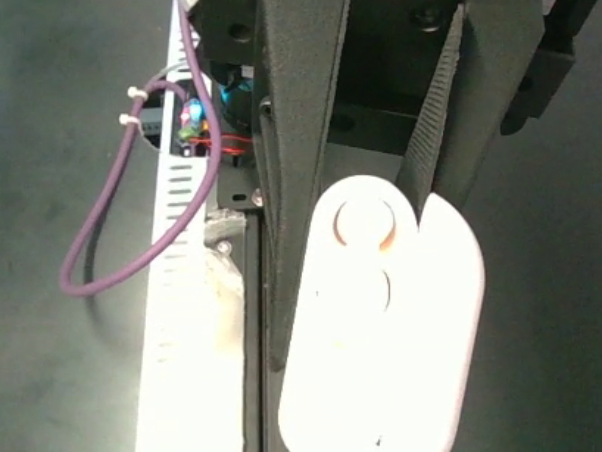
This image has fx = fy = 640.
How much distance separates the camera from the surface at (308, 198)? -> About 0.144 m from the camera.
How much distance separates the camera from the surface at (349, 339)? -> About 0.133 m from the camera.
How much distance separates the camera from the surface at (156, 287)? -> About 0.476 m from the camera.
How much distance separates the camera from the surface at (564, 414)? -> About 0.423 m from the camera.
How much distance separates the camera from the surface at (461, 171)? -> About 0.143 m from the camera.
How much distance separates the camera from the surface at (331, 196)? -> About 0.141 m from the camera.
